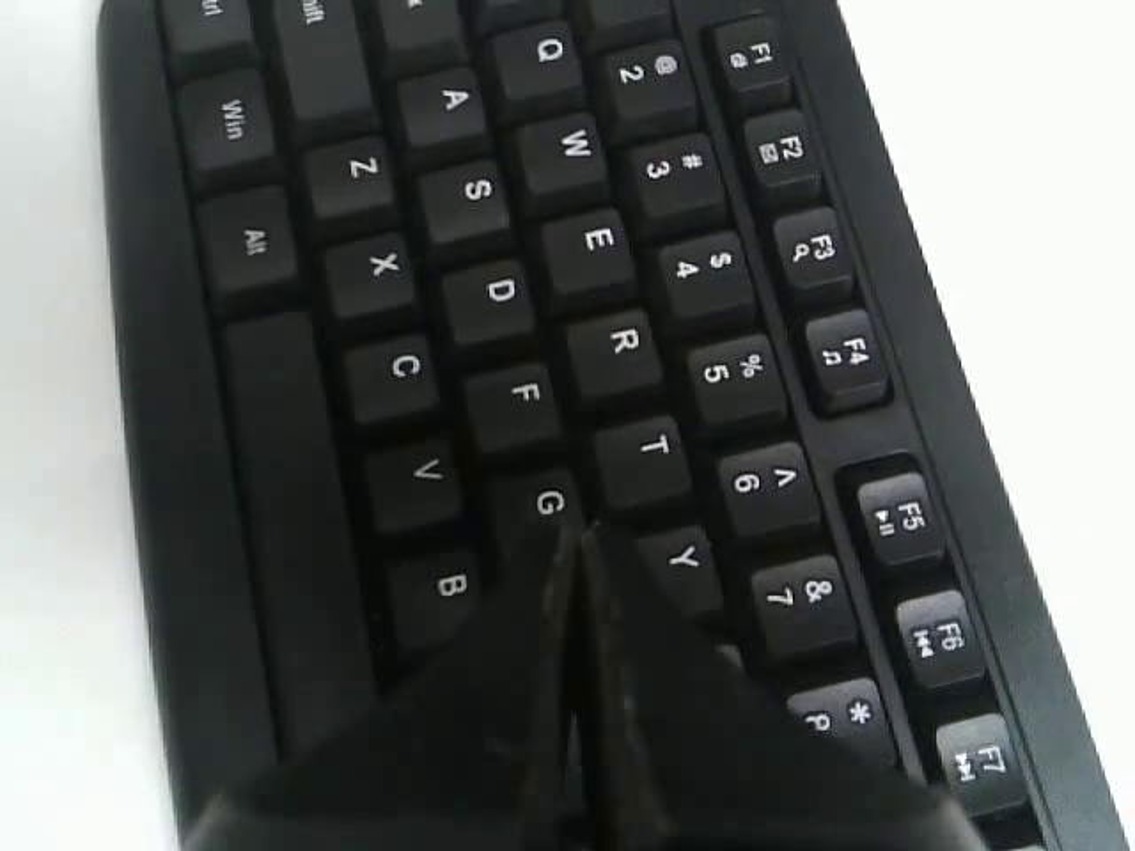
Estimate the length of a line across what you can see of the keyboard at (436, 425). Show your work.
Physical span ~ 14.6 cm
Edges: (126, 425), (979, 425)
Span in pixels = 979 - 126 = 853 px
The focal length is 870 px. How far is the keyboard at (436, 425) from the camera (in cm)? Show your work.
Distance from the camera = focal length * physical span / span in pixels = 870 * 14.6 / 853 = 14.9 cm
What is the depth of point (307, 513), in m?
0.145
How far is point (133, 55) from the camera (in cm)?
16.6
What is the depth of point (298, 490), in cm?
14.6
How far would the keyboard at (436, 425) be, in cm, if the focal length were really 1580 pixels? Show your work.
Distance from the camera = focal length * physical span / span in pixels = 1580 * 14.6 / 853 = 27.0 cm
